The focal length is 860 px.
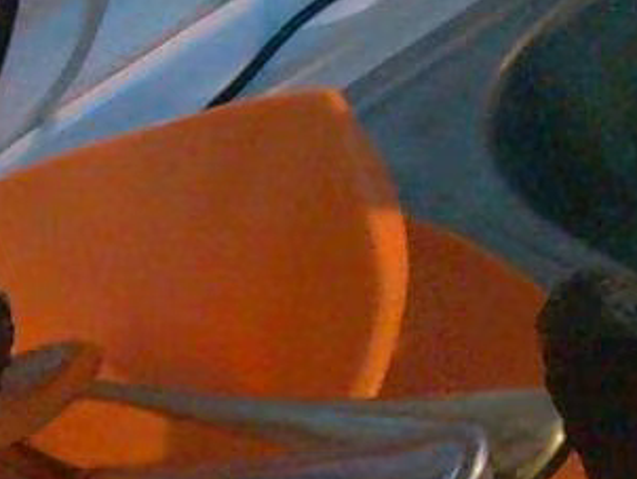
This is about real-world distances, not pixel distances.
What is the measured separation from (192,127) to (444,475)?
0.533ft

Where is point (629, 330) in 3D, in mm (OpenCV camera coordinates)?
(29, 9, 85)

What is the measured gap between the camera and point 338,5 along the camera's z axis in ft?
1.314

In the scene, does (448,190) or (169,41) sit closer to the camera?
(448,190)

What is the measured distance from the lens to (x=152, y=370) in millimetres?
251

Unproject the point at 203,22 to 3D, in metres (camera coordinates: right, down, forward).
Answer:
(-0.052, -0.097, 0.381)

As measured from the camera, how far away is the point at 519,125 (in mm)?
330

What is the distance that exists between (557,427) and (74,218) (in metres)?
0.188

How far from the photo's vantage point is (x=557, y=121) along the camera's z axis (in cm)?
34.8

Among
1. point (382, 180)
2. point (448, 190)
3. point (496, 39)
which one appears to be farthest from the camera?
point (496, 39)

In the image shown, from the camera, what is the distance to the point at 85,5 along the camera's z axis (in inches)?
13.83

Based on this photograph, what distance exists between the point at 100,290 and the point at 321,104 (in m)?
0.093

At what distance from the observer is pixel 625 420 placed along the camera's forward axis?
87 mm

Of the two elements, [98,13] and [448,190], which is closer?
[448,190]

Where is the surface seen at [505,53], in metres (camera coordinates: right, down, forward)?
(0.071, -0.072, 0.347)

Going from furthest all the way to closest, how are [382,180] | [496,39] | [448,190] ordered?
1. [496,39]
2. [448,190]
3. [382,180]

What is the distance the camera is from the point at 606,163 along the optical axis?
0.376 metres

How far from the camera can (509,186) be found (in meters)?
0.293

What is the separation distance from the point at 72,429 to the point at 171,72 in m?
0.185

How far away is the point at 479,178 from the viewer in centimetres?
29.6

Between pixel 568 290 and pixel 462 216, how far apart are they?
187mm

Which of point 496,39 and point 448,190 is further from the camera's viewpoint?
point 496,39

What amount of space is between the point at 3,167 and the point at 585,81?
24.3cm
